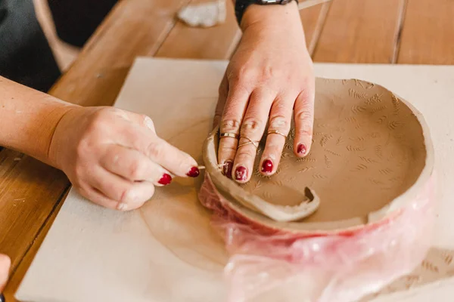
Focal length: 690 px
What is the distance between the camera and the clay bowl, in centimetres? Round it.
approx. 60 centimetres
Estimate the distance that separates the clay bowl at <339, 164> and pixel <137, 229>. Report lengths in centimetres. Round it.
approx. 18 centimetres
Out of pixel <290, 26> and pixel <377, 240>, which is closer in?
pixel <377, 240>
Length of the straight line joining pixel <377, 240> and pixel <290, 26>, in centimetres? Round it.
approx. 27 centimetres
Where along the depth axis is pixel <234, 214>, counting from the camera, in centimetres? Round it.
approx. 56 centimetres
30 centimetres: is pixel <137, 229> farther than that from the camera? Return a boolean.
true
